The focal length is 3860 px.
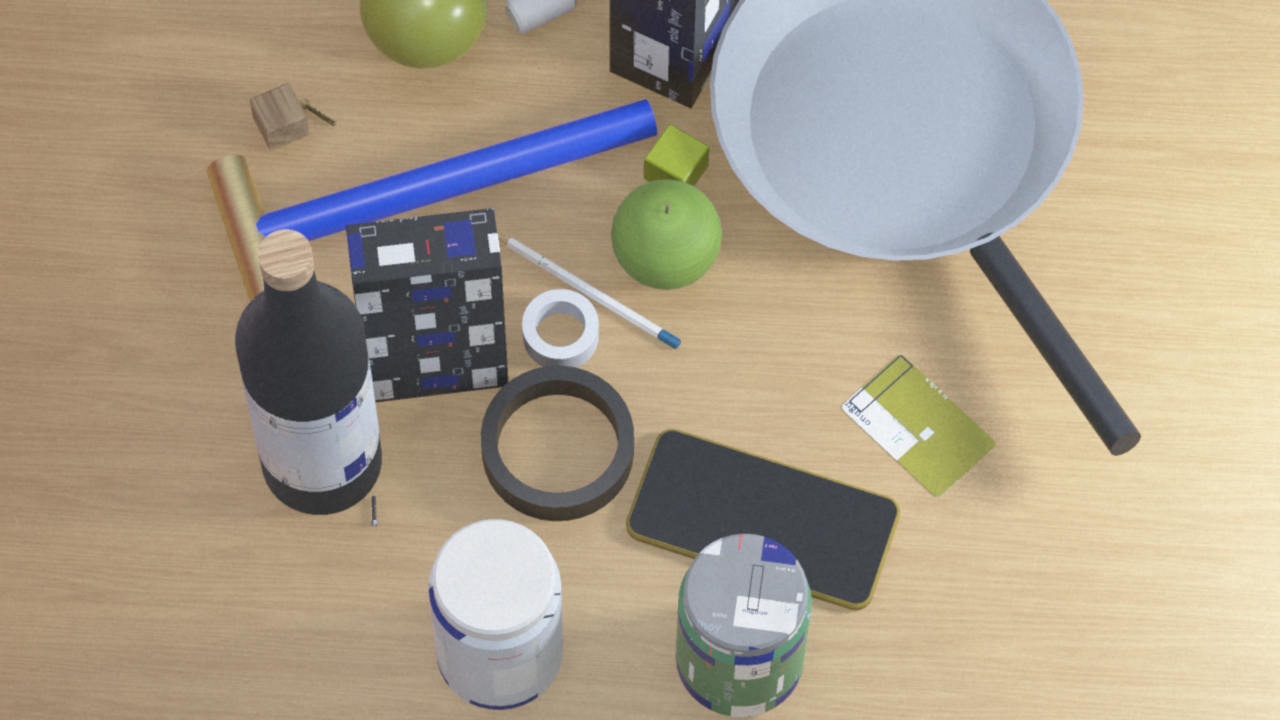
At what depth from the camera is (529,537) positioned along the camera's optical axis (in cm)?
225.4

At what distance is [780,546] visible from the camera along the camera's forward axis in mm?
2269

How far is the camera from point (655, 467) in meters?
2.410

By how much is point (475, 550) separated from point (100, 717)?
275 millimetres

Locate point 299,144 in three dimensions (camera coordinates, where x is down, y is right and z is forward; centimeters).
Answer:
(-14.0, -22.1, 250.8)

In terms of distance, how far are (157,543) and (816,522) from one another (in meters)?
0.409

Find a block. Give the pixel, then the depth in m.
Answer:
(676, 157), 2.472 m

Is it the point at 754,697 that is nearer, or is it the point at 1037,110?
the point at 754,697

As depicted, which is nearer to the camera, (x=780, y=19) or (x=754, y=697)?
(x=754, y=697)

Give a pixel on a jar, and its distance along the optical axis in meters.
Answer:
(742, 625), 2.248 meters

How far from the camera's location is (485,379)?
2.424 m

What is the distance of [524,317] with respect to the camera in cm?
243.9

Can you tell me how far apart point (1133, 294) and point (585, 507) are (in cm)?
38.2

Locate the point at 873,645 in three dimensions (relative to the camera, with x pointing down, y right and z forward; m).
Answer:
(0.176, 0.144, 2.372)

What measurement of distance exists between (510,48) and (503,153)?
0.094 meters

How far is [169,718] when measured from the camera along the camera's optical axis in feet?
7.709

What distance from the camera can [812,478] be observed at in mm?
2408

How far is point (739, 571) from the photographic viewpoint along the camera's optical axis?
2.262 metres
